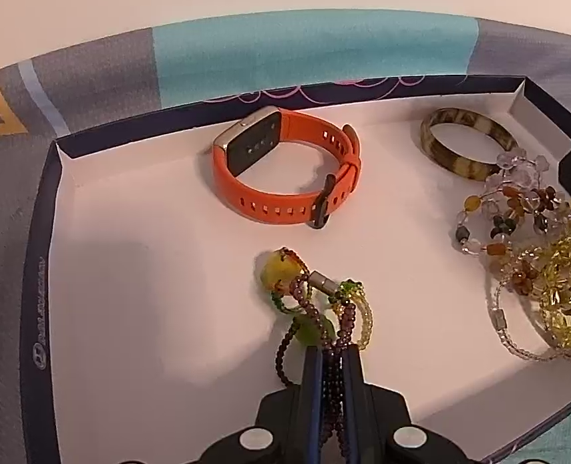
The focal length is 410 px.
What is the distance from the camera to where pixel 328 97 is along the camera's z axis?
0.695 ft

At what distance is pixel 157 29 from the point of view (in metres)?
0.235

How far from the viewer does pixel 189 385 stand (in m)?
0.129

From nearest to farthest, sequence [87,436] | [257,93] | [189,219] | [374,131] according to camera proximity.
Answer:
[87,436] < [189,219] < [257,93] < [374,131]

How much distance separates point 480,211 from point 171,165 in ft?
0.506

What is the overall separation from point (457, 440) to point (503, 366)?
0.118 ft

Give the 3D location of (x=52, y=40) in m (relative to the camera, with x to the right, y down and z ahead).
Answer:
(-0.158, -0.129, 0.221)

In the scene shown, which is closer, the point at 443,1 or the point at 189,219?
the point at 189,219

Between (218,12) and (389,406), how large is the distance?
0.259m

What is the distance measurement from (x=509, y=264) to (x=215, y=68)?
21.1 cm

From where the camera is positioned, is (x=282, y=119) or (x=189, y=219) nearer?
(x=189, y=219)

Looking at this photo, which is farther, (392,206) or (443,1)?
(443,1)

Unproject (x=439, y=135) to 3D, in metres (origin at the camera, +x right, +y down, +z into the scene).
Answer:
(0.090, -0.059, 0.227)

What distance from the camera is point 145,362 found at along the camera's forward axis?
134 mm

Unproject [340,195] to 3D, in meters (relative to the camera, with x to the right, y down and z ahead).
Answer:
(0.023, -0.016, 0.176)

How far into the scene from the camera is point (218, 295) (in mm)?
153

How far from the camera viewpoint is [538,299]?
147mm

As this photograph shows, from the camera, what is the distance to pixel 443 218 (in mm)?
183

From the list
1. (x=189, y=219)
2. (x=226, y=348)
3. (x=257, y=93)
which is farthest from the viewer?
(x=257, y=93)

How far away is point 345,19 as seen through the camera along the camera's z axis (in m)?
0.264

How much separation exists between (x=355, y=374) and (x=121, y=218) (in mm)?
129

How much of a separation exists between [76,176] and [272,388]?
0.142m

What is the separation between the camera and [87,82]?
0.760 ft
